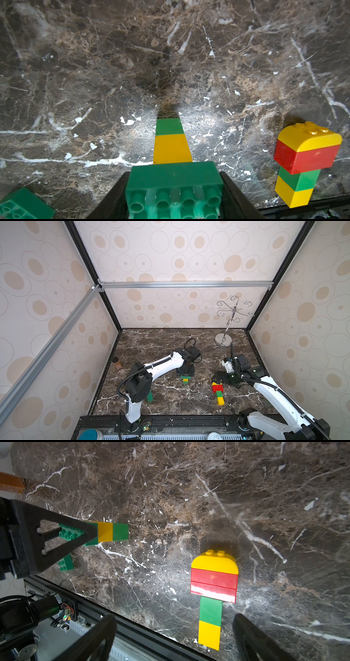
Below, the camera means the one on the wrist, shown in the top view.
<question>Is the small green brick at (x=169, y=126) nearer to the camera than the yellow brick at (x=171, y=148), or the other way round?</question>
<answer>Closer: the yellow brick</answer>
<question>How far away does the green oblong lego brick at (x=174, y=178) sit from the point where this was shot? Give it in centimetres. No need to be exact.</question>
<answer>The depth is 8 centimetres.</answer>
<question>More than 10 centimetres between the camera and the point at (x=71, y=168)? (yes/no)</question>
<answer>yes</answer>
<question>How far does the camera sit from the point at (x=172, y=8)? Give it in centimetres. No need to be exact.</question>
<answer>Roughly 13 centimetres.</answer>
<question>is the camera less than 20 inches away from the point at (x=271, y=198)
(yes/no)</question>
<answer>yes</answer>
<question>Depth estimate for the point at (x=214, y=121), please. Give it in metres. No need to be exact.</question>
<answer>About 0.17 metres.</answer>
